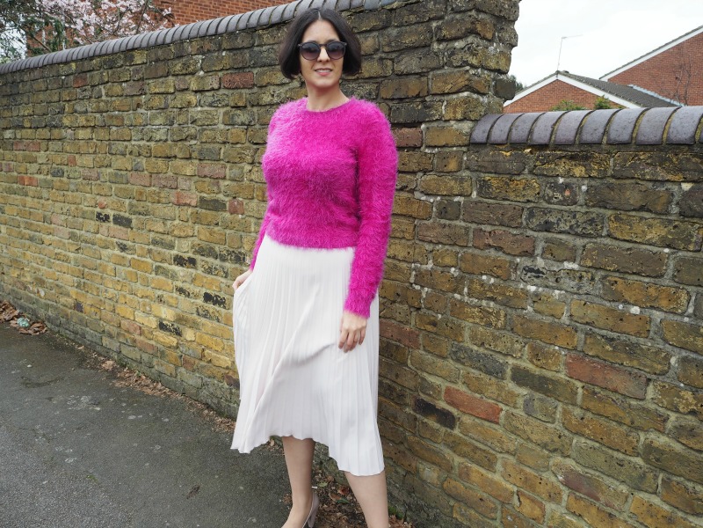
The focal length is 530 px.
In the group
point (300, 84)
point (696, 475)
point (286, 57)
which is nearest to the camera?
point (696, 475)

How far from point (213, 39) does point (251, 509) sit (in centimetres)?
265

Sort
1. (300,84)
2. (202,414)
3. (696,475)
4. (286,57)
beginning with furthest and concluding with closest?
(202,414)
(300,84)
(286,57)
(696,475)

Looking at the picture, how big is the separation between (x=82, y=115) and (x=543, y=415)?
4.03 meters

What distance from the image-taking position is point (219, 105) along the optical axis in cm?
321

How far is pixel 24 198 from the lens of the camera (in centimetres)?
505

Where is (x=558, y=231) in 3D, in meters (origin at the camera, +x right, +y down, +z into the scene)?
(0.74, -0.12, 1.89)

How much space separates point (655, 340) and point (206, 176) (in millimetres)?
2659

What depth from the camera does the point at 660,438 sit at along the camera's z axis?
5.64 feet

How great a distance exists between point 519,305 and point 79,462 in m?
2.58

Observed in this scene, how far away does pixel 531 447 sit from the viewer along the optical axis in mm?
2076

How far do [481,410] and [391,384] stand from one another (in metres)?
0.49

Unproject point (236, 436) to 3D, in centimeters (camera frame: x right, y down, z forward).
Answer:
(-49, 74, 227)

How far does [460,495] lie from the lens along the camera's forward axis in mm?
2346

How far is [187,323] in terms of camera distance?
12.2 feet

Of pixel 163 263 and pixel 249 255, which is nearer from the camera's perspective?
pixel 249 255

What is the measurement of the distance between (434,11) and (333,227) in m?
0.99

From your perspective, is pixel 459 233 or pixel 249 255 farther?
pixel 249 255

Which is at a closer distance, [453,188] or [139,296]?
[453,188]

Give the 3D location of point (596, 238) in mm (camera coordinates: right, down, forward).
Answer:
(836, -86, 1800)

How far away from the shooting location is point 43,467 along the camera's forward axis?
293 cm

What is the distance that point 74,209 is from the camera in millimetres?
4492

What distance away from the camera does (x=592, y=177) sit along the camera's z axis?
1787 millimetres
